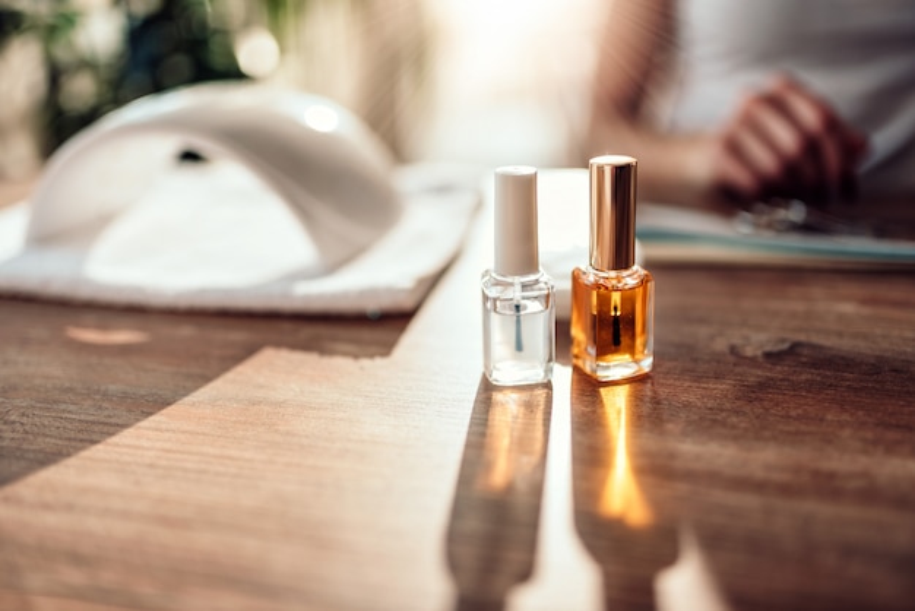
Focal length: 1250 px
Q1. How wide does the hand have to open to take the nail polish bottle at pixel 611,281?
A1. 2.5 centimeters, roughly.

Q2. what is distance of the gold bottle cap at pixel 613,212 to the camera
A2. Maybe 38.6 centimeters.

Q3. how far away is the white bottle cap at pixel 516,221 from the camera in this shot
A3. Estimated at 39.0 centimeters.

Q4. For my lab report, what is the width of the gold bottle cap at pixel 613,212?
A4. Close to 1.4 centimeters.

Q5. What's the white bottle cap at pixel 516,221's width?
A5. Just about 1.2 centimeters.

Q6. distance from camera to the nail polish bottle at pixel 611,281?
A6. That's 40.0 centimeters.

